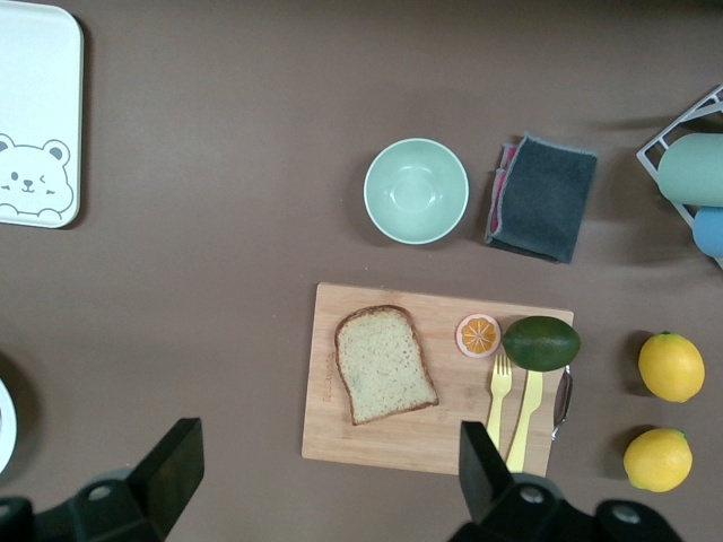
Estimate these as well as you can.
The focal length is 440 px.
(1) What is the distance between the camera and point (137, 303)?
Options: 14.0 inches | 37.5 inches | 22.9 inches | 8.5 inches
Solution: 22.9 inches
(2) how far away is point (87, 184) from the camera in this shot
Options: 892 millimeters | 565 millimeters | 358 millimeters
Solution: 565 millimeters
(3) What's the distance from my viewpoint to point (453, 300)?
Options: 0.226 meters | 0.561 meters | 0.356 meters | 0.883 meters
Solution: 0.561 meters
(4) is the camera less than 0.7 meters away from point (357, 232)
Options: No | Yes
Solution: Yes
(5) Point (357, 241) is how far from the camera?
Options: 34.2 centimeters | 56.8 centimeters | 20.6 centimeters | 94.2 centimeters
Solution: 56.8 centimeters
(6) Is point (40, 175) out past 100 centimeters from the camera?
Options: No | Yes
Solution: No
